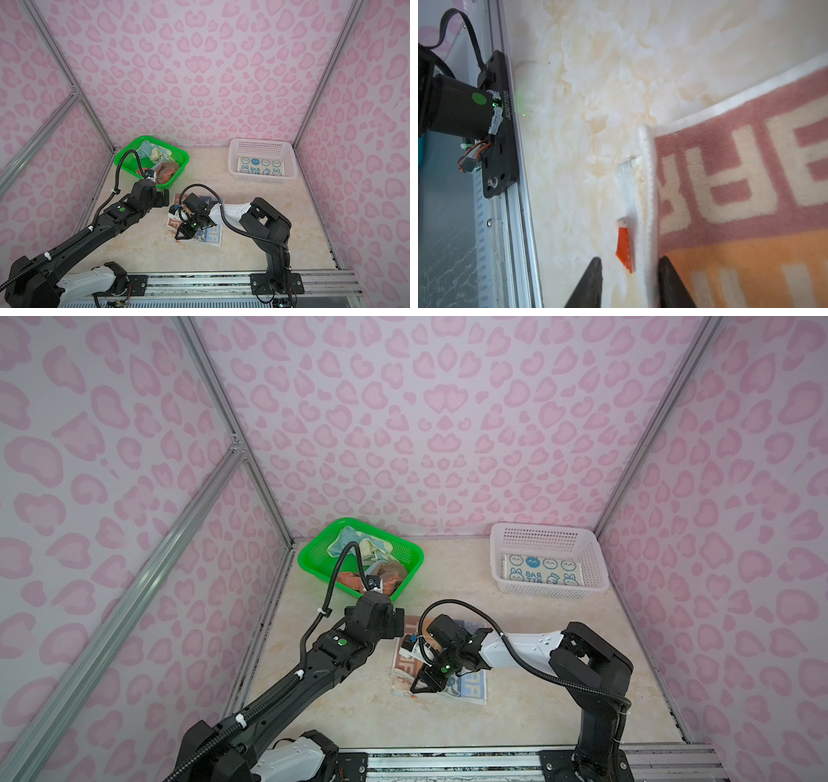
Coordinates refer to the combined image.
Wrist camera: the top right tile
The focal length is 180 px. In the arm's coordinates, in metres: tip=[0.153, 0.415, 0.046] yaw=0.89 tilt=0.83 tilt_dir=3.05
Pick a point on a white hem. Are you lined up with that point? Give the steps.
White hem: pixel (648, 227)
Spot straight below the gripper: (648, 254)
Error right in the picture ≈ 0.002 m
Error up in the picture ≈ 0.015 m
Picture right, in the arm's axes = (cos(yaw), sin(yaw)) = (cos(0.89), sin(0.89)) = (0.629, 0.777)
Picture up, in the arm's axes = (-sin(yaw), cos(yaw)) = (-0.777, 0.629)
Move = error right * picture right + error up * picture up = 0.002 * (0.629, 0.777) + 0.015 * (-0.777, 0.629) = (-0.010, 0.011) m
Goal = tip + move = (0.153, 0.415) + (-0.010, 0.011) = (0.143, 0.426) m
Distance to move = sqrt((-0.010)^2 + 0.011^2) = 0.015 m
Lined up (within 0.02 m)? 0.015 < 0.02, so yes
